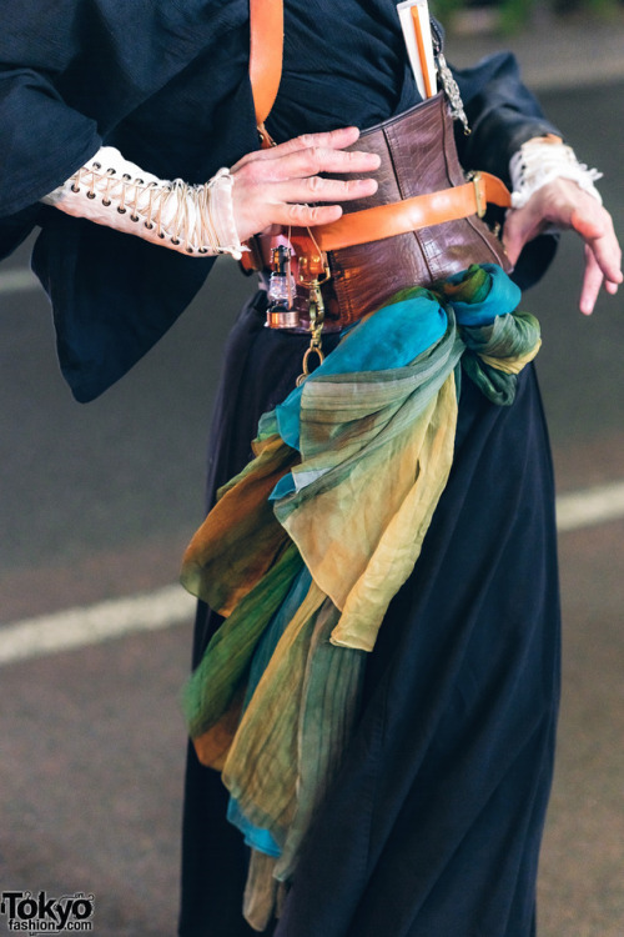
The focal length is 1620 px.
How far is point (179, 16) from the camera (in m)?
1.690
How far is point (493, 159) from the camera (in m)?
2.057
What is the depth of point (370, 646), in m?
1.740
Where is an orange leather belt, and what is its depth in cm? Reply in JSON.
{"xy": [392, 220], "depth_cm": 177.7}
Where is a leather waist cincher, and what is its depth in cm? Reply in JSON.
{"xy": [393, 208], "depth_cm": 177.7}
